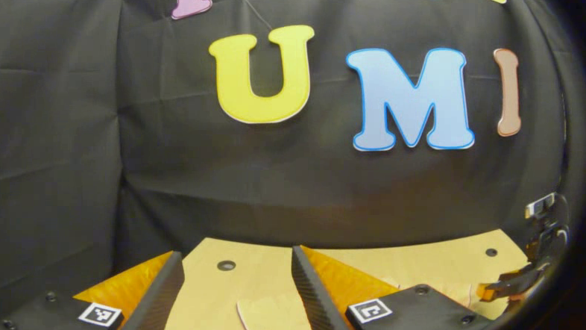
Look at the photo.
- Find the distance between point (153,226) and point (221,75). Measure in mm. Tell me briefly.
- They're about 827mm apart.
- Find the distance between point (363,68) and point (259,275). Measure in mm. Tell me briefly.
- They're about 807mm apart.
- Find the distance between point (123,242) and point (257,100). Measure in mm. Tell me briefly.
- They're about 957mm apart.
